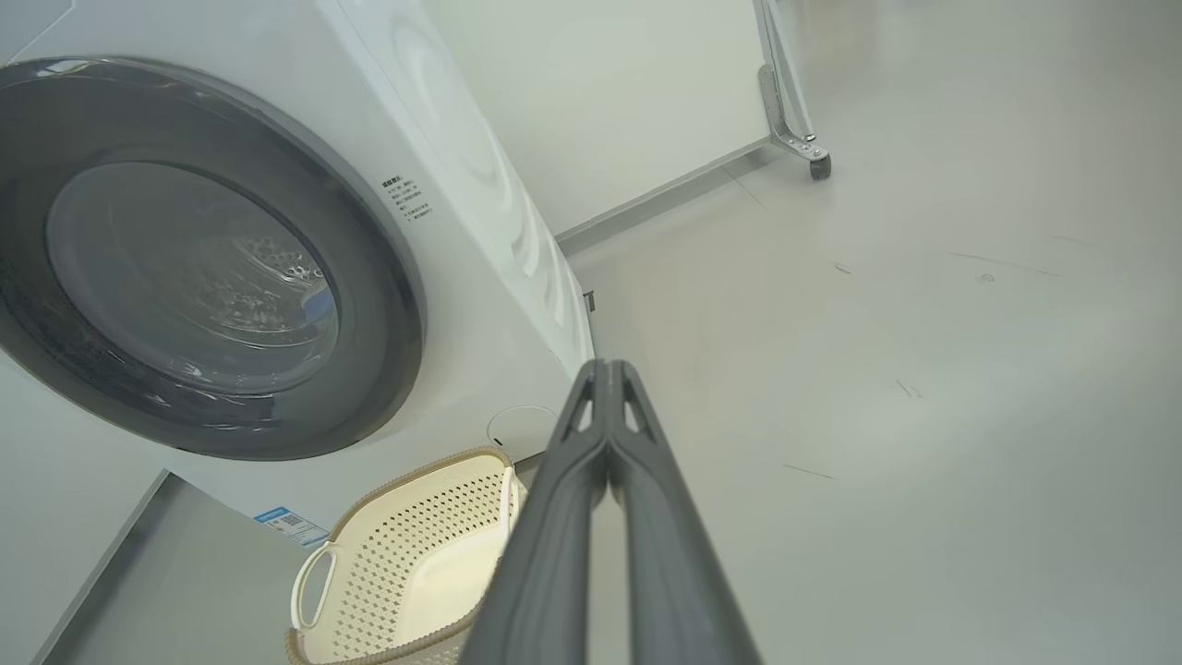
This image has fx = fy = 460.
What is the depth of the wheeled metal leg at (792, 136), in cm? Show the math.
Actual size ≈ 25.5 cm
Opposite edges: (759, 84), (820, 179)
Apparent size = √((820 - 759)² + (179 - 84)²) = 113 px
Depth = focal length × actual size / apparent size = 460 × 25.5 / 113 = 103.8 cm
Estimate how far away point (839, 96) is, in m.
1.279
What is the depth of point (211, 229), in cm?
49.2
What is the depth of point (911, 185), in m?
0.854
